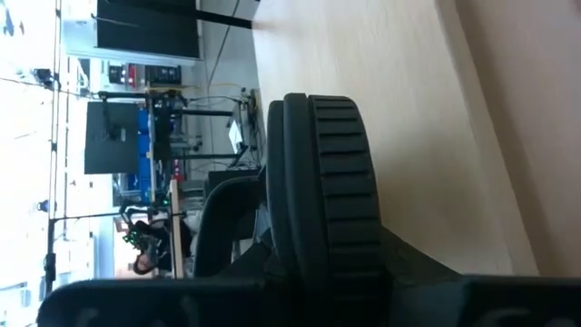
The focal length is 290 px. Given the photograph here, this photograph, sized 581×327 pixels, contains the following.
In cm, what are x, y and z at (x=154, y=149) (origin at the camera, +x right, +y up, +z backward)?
(-125.7, 15.3, -266.1)

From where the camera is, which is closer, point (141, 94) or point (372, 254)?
point (372, 254)

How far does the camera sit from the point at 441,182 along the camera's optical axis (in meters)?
0.118

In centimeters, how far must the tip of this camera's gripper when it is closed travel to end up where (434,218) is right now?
5.0

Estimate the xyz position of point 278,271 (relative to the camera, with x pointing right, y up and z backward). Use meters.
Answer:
(-0.003, -0.022, -0.061)

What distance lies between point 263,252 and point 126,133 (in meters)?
3.043

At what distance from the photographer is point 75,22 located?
13.599 feet

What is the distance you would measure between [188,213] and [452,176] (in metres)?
2.807

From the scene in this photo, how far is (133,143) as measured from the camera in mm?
2702

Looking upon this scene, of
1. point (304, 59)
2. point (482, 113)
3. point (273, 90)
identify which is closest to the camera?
point (482, 113)

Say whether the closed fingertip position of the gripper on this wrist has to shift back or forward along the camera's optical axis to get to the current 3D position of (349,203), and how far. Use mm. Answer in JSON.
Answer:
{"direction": "back", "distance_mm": 41}

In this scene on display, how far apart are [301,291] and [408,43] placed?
0.118 meters

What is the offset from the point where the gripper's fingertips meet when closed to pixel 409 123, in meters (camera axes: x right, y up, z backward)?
(0.042, 0.038, -0.023)

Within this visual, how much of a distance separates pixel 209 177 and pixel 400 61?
2.384m

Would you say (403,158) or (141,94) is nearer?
(403,158)

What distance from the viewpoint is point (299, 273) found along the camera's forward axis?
63mm

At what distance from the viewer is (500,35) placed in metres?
0.136

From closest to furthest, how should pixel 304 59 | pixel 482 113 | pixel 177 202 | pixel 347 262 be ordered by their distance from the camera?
pixel 347 262
pixel 482 113
pixel 304 59
pixel 177 202

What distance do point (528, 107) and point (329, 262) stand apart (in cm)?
12.4

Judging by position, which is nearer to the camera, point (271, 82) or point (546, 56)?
point (546, 56)

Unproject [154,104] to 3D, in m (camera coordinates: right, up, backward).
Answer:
(-1.248, 0.553, -2.639)

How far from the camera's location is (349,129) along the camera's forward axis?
7.8 cm

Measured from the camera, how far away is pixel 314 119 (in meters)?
0.080

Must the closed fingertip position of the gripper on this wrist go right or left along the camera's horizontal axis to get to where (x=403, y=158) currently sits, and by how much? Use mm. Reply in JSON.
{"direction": "right", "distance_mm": 41}

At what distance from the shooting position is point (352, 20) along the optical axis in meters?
0.166

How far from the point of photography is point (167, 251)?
9.065 feet

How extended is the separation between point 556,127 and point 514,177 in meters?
0.026
